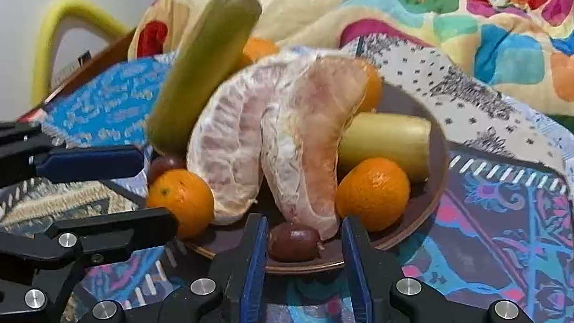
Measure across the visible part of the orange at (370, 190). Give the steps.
Real span ≈ 3.3 cm
Endpoints: (344, 177), (404, 208)
Span in the image = √((404 − 344)² + (208 − 177)²) = 68 px
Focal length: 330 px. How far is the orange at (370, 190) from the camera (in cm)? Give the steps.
Depth = focal length × real span ÷ span in the image = 330 × 3.3 ÷ 68 = 16.0 cm
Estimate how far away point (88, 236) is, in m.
0.100
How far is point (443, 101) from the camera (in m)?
0.252
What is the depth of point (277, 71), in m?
0.194
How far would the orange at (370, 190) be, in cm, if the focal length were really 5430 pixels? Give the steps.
Depth = focal length × real span ÷ span in the image = 5430 × 3.3 ÷ 68 = 263.5 cm
